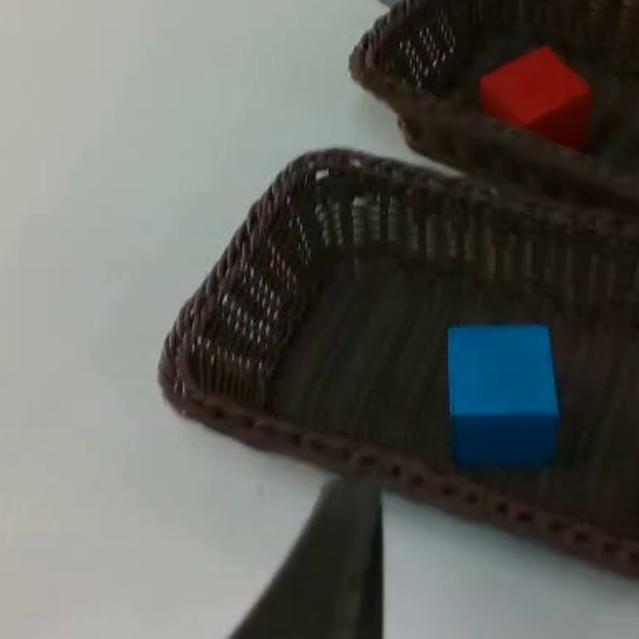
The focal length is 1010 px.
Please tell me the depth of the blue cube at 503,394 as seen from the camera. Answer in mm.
466 millimetres
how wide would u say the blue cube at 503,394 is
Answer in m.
0.051 metres
